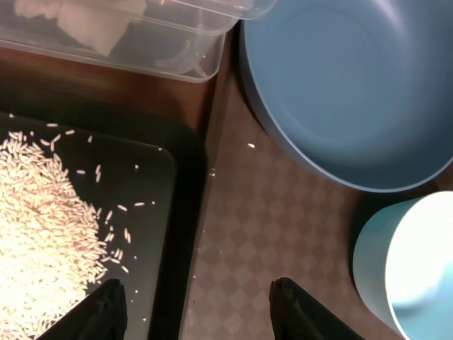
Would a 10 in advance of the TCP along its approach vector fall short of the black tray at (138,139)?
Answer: No
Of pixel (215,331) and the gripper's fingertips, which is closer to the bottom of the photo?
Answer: Pixel (215,331)
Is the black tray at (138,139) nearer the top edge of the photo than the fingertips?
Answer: Yes
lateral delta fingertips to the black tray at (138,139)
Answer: Left 1.5 in
